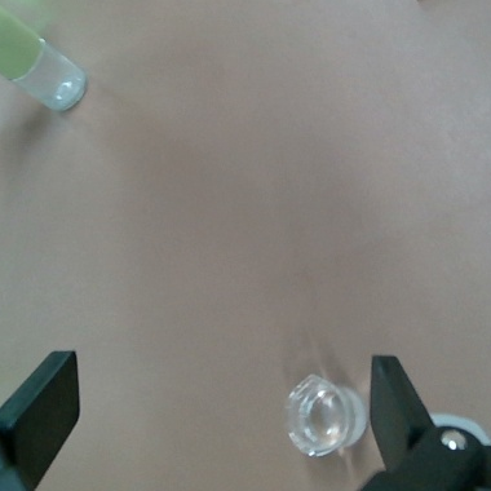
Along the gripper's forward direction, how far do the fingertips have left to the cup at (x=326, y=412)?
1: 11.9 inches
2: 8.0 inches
2
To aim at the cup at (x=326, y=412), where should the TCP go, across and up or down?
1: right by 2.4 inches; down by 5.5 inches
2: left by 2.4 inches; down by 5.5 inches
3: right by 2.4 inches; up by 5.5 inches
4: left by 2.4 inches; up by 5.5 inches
1
